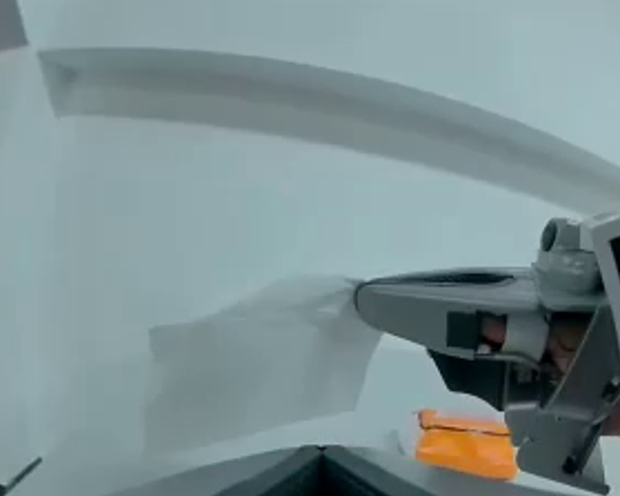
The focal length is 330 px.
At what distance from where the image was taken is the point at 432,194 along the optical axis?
103.2 cm

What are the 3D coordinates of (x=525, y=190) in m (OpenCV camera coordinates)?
(0.747, -0.215, 1.048)

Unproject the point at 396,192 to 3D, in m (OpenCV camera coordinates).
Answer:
(0.269, -0.176, 1.027)

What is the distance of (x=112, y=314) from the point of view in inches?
39.14

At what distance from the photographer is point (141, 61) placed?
2.957 ft

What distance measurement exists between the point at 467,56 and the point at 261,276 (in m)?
0.90

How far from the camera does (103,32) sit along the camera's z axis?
824 millimetres

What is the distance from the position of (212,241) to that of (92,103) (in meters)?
0.63

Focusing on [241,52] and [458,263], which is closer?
[241,52]

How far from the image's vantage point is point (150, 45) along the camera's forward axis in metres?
0.83

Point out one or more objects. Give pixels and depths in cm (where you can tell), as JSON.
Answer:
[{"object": "tissue", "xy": [250, 365]}, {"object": "box", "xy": [461, 445], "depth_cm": 37.6}]

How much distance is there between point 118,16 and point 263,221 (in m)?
0.76

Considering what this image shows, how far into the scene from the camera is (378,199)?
1.02 meters

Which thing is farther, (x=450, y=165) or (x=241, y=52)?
(x=450, y=165)

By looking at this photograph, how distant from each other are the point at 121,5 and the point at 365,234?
102.1 cm

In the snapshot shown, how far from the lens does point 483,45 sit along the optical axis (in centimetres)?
87.1

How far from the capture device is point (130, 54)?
865 mm
